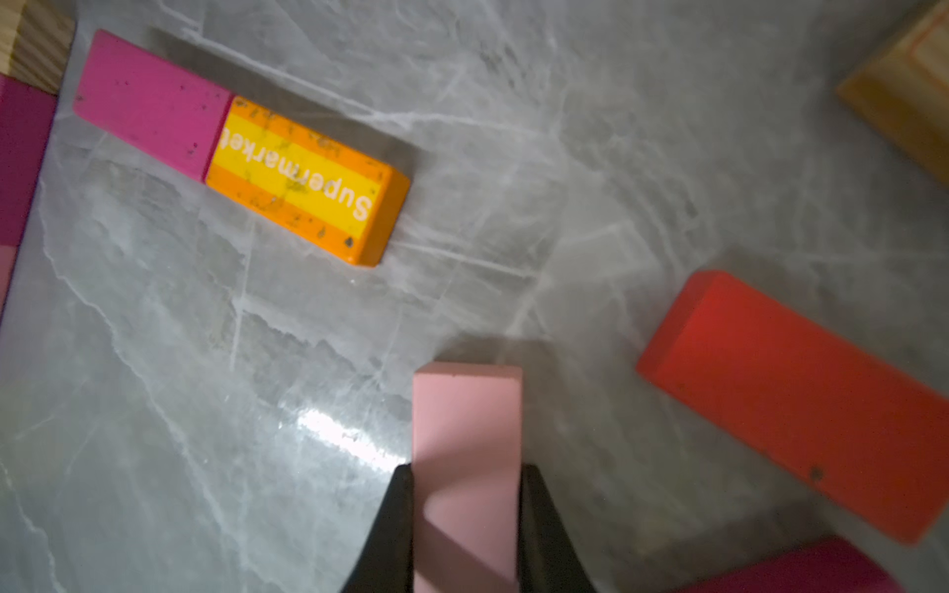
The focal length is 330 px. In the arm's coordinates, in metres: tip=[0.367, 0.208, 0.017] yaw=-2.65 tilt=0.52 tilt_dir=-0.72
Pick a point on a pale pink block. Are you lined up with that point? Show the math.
Pale pink block: pixel (466, 398)
Where the gripper would land: (473, 485)
Offset right in the picture ≈ 0.000 m
Offset up in the picture ≈ 0.025 m
Picture right, in the arm's axes = (cos(yaw), sin(yaw)) = (cos(-2.65), sin(-2.65)) = (-0.882, -0.472)
Picture up, in the arm's axes = (-sin(yaw), cos(yaw)) = (0.472, -0.882)
Move = offset right × picture right + offset up × picture up = 0.000 × (-0.882, -0.472) + 0.025 × (0.472, -0.882) = (0.012, -0.022) m
Target = tip + move = (0.367, 0.208) + (0.012, -0.022) = (0.379, 0.186) m
Distance to move = √(0.012² + (-0.022)²) = 0.025 m
Lined up (within 0.02 m)? 0.025 ≥ 0.02, so no
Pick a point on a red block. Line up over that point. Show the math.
Red block: pixel (835, 414)
Where the gripper would land: (473, 485)
Offset right in the picture ≈ 0.082 m
Offset up in the picture ≈ 0.026 m
Picture right, in the arm's axes = (cos(yaw), sin(yaw)) = (cos(-2.65), sin(-2.65)) = (-0.882, -0.472)
Picture up, in the arm's axes = (-sin(yaw), cos(yaw)) = (0.472, -0.882)
Move = offset right × picture right + offset up × picture up = 0.082 × (-0.882, -0.472) + 0.026 × (0.472, -0.882) = (-0.060, -0.062) m
Target = tip + move = (0.367, 0.208) + (-0.060, -0.062) = (0.307, 0.146) m
Distance to move = √((-0.060)² + (-0.062)²) = 0.086 m
Lined up before moving (within 0.02 m)? 0.086 ≥ 0.02, so no
